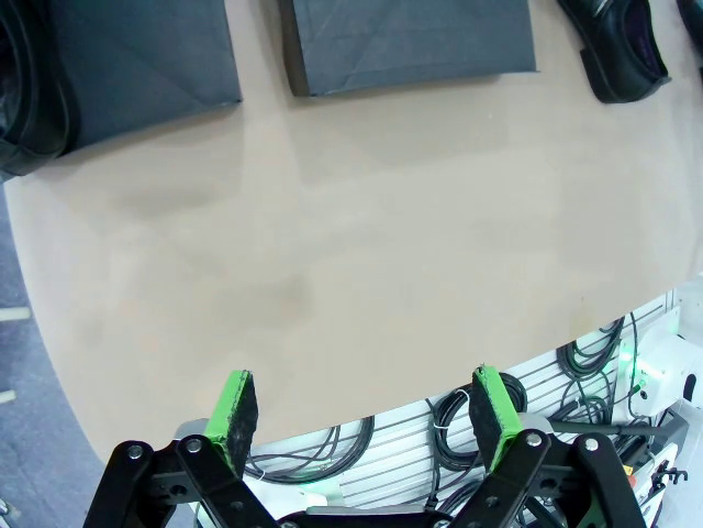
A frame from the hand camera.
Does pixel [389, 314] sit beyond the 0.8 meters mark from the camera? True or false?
False.
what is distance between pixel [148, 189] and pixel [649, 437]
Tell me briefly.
Estimated: 1.147 meters.
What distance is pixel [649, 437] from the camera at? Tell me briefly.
Somewhere near 0.739 meters.
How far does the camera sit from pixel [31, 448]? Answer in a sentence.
I'd say 1.123 meters.
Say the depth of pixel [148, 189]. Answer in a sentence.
It's 0.313 meters away.
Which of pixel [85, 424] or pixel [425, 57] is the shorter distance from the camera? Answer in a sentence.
The nearer one is pixel [425, 57].
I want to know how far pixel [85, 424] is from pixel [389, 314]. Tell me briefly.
Just about 0.346 meters.
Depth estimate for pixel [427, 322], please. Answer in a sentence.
The camera is 0.391 meters from pixel [427, 322].
